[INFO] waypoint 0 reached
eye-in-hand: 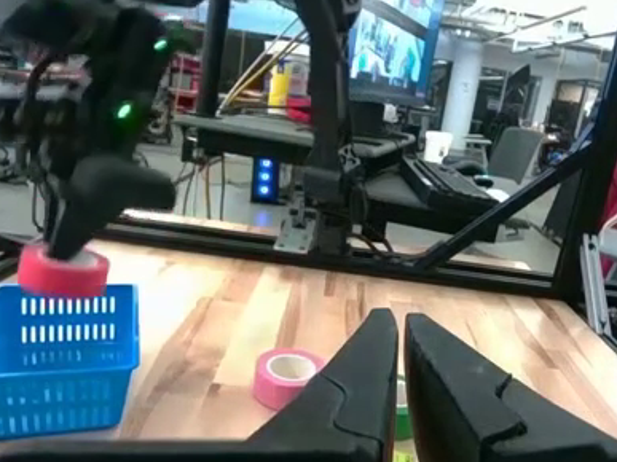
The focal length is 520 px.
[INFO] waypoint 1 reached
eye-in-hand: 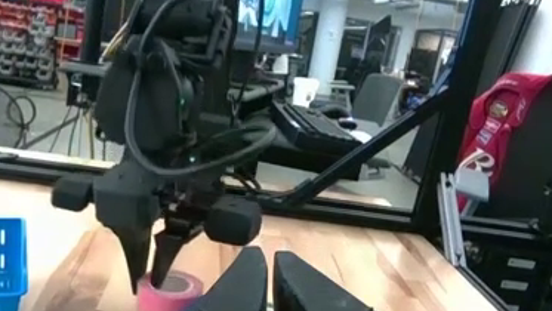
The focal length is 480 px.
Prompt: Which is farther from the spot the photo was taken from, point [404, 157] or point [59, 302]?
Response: point [404, 157]

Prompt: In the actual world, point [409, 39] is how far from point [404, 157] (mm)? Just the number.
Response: 4010

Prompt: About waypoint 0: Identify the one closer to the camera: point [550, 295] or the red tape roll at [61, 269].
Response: red tape roll at [61, 269]

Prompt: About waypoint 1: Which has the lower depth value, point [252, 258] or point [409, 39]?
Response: point [252, 258]

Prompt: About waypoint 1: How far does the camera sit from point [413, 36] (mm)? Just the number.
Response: 4797

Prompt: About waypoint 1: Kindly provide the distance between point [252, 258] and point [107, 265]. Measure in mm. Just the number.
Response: 515

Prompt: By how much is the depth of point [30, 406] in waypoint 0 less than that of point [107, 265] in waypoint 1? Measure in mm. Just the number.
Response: 181

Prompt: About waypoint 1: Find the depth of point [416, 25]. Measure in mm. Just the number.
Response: 4778

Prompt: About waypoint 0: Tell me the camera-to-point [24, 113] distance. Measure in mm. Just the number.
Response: 369

